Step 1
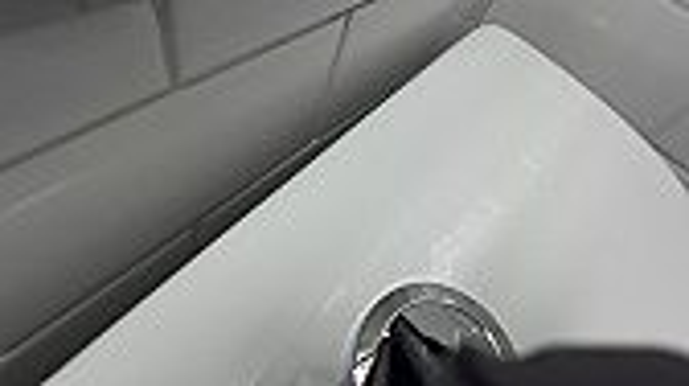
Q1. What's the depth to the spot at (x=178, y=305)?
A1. Depth: 21.7 cm.

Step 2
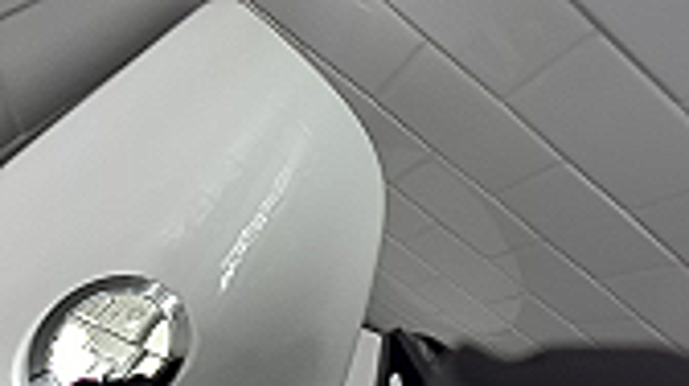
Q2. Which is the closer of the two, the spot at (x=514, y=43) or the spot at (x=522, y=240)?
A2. The nearer one is the spot at (x=514, y=43).

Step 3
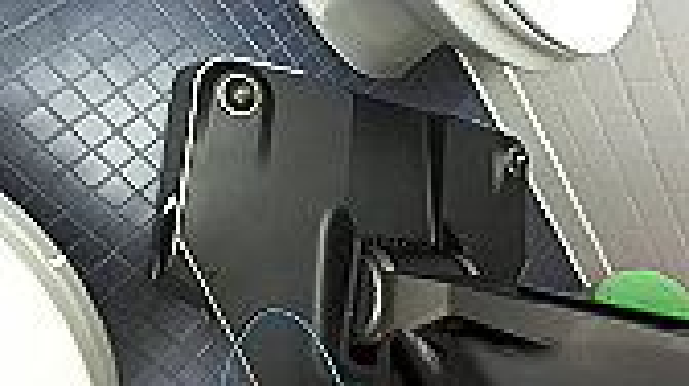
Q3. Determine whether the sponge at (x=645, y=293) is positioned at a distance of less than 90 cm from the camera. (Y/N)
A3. Y

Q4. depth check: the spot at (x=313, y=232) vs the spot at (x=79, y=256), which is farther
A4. The spot at (x=79, y=256) is the farther one.

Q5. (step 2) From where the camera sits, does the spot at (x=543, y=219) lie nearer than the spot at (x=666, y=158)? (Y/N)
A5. N

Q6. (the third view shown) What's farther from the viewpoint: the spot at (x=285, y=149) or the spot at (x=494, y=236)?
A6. The spot at (x=494, y=236) is more distant.

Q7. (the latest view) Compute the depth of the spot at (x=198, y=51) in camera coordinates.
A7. It's about 71.7 cm away.

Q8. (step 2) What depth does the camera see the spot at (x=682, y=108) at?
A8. It's about 25.5 cm away.

